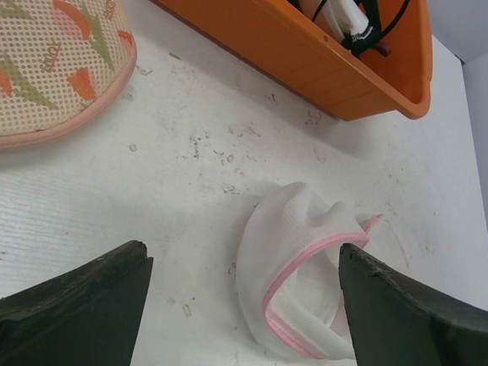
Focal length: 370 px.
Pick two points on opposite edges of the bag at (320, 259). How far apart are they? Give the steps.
Actual span ~ 14.1 cm
Edge pixels: (281, 355), (344, 203)
Span in pixels = sqrt((344 - 281)**2 + (355 - 203)**2) = 165 px
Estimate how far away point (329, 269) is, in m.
0.39
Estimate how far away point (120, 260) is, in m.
0.12
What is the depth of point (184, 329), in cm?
30.3
